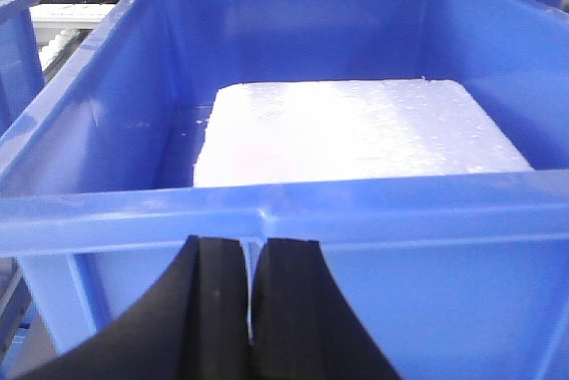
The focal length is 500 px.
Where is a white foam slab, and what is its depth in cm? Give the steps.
Location: (358, 130)
Edge pixels: (204, 136), (493, 122)
Apparent span = sqrt((493 - 204)^2 + (136 - 122)^2) = 289 px
Real span ≈ 23.7 cm
Depth = focal length * real span / apparent span = 500 * 23.7 / 289 = 41.0 cm
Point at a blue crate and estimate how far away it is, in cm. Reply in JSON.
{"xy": [428, 277], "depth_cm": 19.9}
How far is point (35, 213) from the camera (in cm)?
17.8
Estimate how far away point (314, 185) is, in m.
0.180
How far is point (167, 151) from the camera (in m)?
0.542
